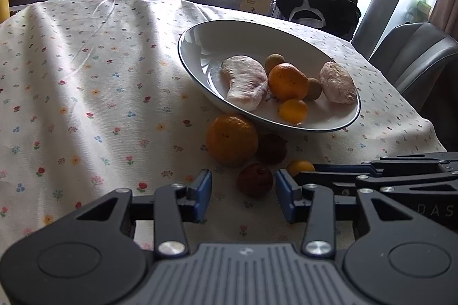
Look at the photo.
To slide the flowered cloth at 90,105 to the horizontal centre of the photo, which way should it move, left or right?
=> right
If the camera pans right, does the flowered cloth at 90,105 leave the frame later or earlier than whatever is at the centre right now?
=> earlier
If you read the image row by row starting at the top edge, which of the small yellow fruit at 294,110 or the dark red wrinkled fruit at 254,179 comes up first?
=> the small yellow fruit
